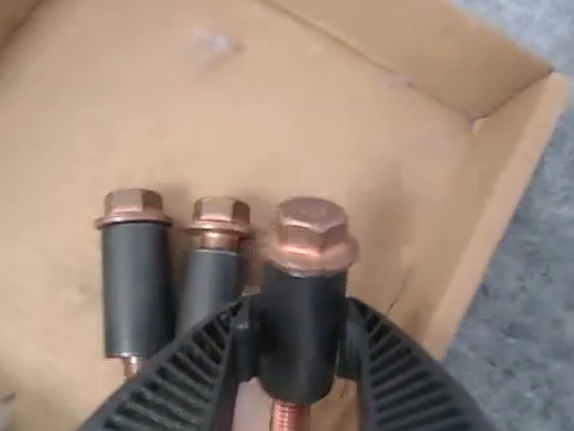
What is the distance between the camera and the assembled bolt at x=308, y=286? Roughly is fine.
114 mm
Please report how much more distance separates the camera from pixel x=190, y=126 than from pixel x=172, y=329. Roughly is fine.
26 mm
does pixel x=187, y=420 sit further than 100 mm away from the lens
no
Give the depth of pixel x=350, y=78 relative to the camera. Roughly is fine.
195 mm
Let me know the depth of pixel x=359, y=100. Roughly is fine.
193 mm
